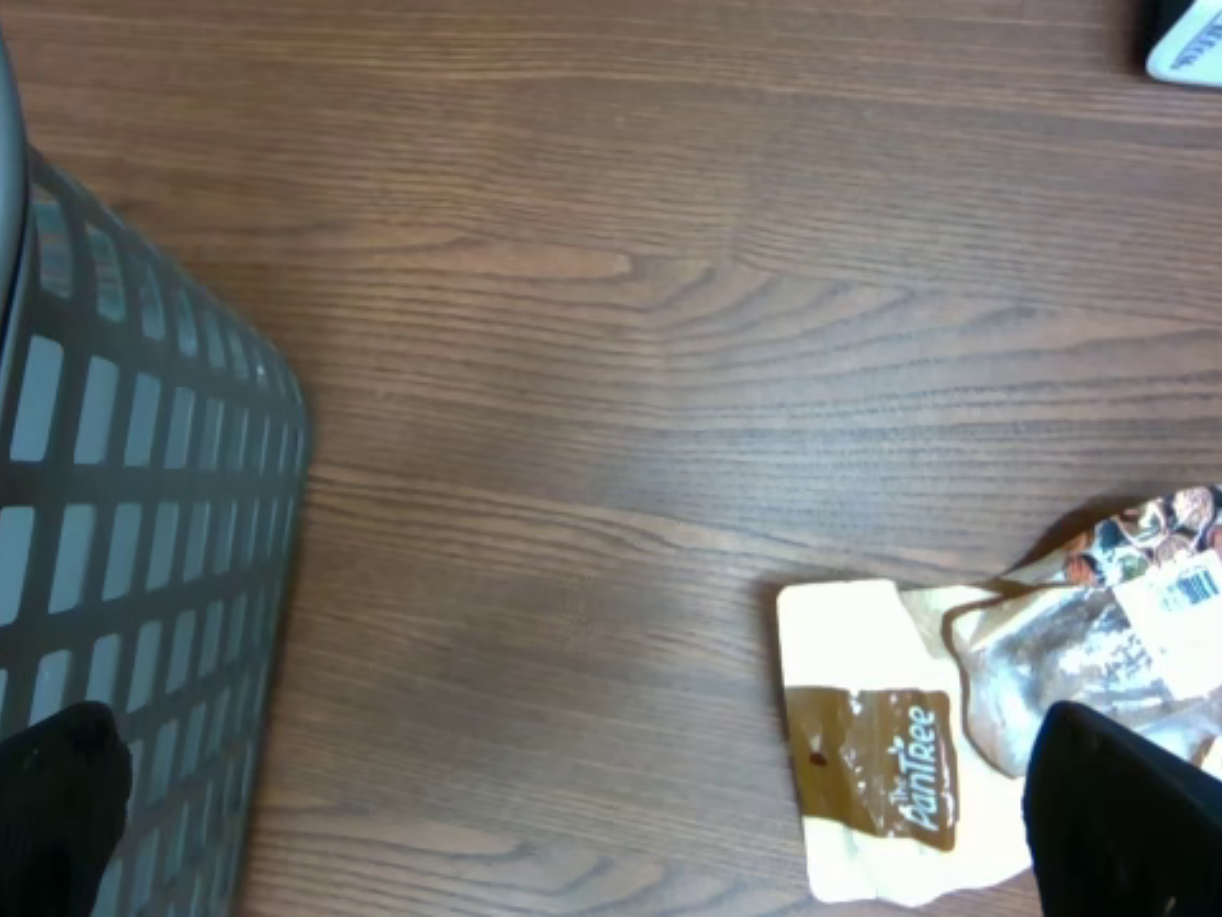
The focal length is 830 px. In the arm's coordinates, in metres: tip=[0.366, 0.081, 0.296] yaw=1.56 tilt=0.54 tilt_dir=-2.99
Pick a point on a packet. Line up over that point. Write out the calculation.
Packet: at (1134, 625)
Going straight down, the gripper lands at: (593, 580)
Offset right in the picture ≈ 0.220 m
Offset up in the picture ≈ -0.012 m
Picture right, in the arm's axes = (cos(yaw), sin(yaw)) = (cos(1.56), sin(1.56)) = (0.011, 1.000)
Picture up, in the arm's axes = (-sin(yaw), cos(yaw)) = (-1.000, 0.011)
Move = offset right × picture right + offset up × picture up = 0.220 × (0.011, 1.000) + (-0.012) × (-1.000, 0.011) = (0.014, 0.220) m
New position = tip + move = (0.366, 0.081) + (0.014, 0.220) = (0.380, 0.301) m
Length of the move = √(0.014² + 0.220²) = 0.220 m
Lined up before moving (within 0.02 m)? 0.220 ≥ 0.02, so no
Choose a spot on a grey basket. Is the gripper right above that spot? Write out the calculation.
Grey basket: at (14, 447)
Going straight down, the gripper lands at: (593, 580)
Offset right in the picture ≈ -0.110 m
Offset up in the picture ≈ 0.041 m
Picture right, in the arm's axes = (cos(yaw), sin(yaw)) = (cos(1.56), sin(1.56)) = (0.011, 1.000)
Picture up, in the arm's axes = (-sin(yaw), cos(yaw)) = (-1.000, 0.011)
Move = offset right × picture right + offset up × picture up = -0.110 × (0.011, 1.000) + 0.041 × (-1.000, 0.011) = (-0.042, -0.110) m
New position = tip + move = (0.366, 0.081) + (-0.042, -0.110) = (0.324, -0.029) m
Length of the move = √((-0.042)² + (-0.110)²) = 0.118 m
Lined up (within 0.02 m)? 0.118 ≥ 0.02, so no
